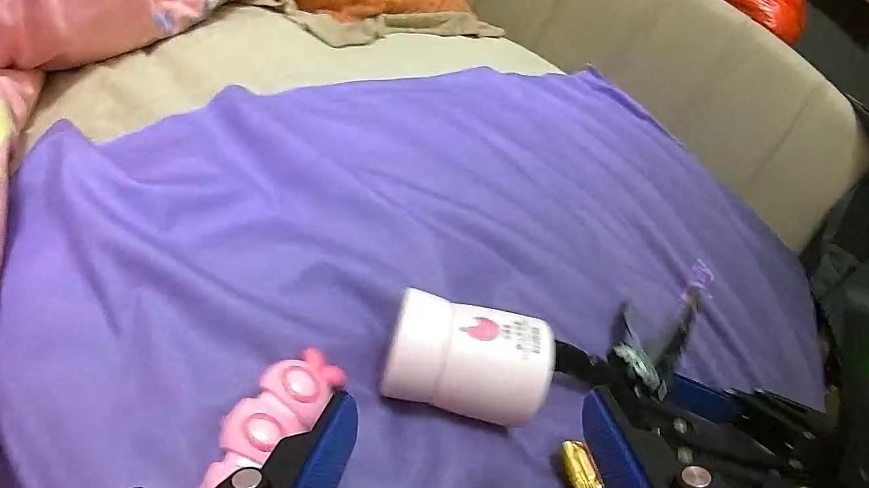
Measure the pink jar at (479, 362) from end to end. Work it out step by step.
Real size ~ 6.8 cm
Endpoints: (390, 341), (551, 380)
Apparent size = sqrt((551 - 390)**2 + (380 - 341)**2) = 166 px
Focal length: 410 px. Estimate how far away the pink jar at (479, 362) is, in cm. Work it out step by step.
Depth = focal length * real size / apparent size = 410 * 6.8 / 166 = 16.8 cm
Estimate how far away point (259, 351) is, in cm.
16.0
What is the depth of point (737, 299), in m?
0.358
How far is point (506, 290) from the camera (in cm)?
24.4
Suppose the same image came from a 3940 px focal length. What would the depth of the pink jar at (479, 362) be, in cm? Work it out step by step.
Depth = focal length * real size / apparent size = 3940 * 6.8 / 166 = 161.4 cm
